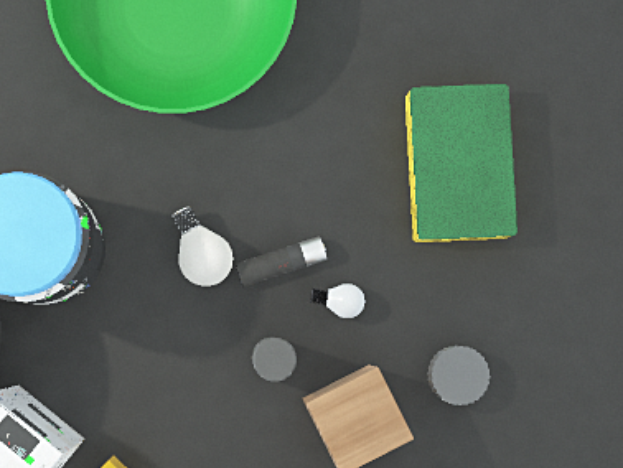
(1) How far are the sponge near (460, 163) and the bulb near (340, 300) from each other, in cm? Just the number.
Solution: 13.3
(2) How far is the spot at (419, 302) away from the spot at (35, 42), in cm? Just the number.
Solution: 34.5
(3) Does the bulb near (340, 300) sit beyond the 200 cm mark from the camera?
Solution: No
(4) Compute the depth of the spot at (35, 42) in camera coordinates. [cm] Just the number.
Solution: 83.4
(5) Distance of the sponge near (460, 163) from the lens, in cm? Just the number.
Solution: 81.9
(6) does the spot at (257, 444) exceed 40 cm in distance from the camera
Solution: Yes
